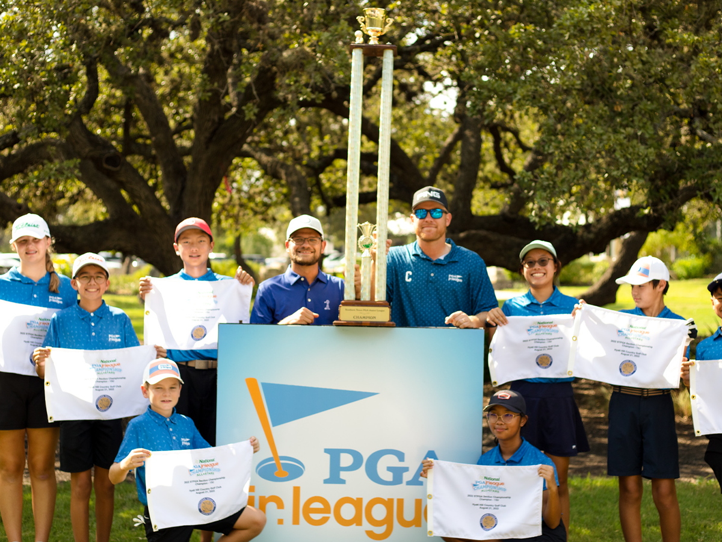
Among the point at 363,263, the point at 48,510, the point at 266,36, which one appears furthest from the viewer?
the point at 266,36

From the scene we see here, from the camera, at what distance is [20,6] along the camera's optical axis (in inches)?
335

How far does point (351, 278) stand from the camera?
4.13m

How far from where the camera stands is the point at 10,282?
4.94 metres

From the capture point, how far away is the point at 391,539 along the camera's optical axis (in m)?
4.26

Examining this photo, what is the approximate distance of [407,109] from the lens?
15.4 m

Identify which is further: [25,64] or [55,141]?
[55,141]

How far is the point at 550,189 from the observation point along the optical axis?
7913 mm

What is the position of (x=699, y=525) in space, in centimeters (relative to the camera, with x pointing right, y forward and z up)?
(273, 596, -205)

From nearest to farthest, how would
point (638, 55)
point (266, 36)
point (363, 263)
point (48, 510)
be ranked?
1. point (363, 263)
2. point (48, 510)
3. point (638, 55)
4. point (266, 36)

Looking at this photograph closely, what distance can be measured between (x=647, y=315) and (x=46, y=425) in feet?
13.3

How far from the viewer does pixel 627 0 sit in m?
7.81

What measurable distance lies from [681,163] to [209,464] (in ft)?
21.3

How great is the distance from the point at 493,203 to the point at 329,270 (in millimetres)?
14774

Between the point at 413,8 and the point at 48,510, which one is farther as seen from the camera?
the point at 413,8

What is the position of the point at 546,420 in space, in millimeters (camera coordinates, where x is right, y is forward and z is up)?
(1208, 4819, -973)

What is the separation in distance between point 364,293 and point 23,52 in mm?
6338

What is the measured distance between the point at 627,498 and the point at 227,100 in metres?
7.84

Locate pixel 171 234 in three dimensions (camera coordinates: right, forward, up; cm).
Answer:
(-273, 1072, 52)

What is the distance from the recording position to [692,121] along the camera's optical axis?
27.3ft

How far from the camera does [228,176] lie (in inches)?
582

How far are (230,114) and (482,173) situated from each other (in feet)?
21.4

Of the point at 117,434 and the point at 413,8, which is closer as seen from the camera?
the point at 117,434
